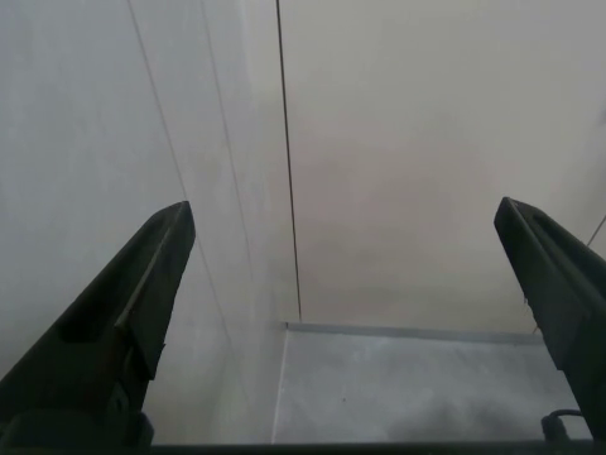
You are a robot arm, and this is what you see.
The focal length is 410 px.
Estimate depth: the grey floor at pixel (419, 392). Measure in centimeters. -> about 71.7 cm
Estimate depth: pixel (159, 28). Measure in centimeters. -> about 21.6 cm
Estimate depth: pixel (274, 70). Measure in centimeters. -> about 42.0 cm
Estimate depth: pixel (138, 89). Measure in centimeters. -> about 19.7 cm
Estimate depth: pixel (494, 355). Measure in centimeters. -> about 75.4 cm
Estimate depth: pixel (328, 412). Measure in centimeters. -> about 69.5 cm
